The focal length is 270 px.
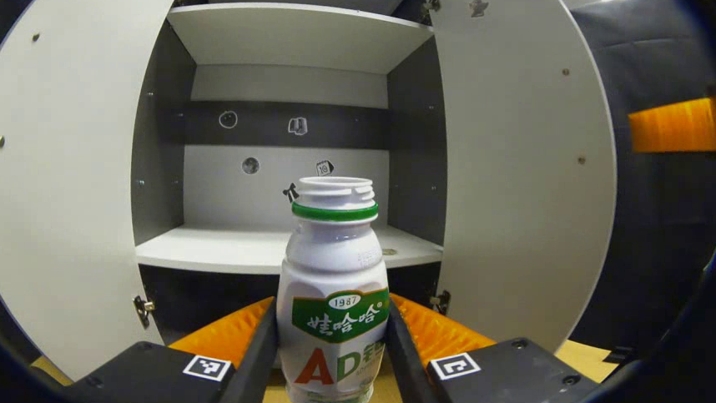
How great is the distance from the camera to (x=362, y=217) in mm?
119

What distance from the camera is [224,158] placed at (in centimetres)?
51.6

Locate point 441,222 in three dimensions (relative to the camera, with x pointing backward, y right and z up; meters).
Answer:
(-0.414, 0.135, -0.040)

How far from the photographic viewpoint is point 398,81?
1.808ft

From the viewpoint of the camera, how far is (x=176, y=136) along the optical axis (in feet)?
1.428

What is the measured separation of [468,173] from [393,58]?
377mm

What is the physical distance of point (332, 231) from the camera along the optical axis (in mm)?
117

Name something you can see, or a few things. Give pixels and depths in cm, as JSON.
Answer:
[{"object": "cabinet", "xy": [298, 143], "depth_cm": 56.4}, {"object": "bottle", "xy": [333, 302], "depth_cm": 11.2}]

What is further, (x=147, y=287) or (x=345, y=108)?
(x=345, y=108)

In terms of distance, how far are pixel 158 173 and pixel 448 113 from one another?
1.619ft

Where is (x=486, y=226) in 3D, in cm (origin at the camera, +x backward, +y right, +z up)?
(-30.3, 15.9, -3.8)

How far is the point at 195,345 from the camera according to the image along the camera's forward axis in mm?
86

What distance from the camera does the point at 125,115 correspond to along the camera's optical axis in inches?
8.79

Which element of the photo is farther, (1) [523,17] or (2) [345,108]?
(2) [345,108]

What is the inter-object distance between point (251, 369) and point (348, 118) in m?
0.594

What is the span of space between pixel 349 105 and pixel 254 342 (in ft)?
1.956

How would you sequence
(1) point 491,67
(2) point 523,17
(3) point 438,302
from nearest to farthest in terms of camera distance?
(2) point 523,17 < (1) point 491,67 < (3) point 438,302

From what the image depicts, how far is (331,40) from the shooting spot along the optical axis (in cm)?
43.7
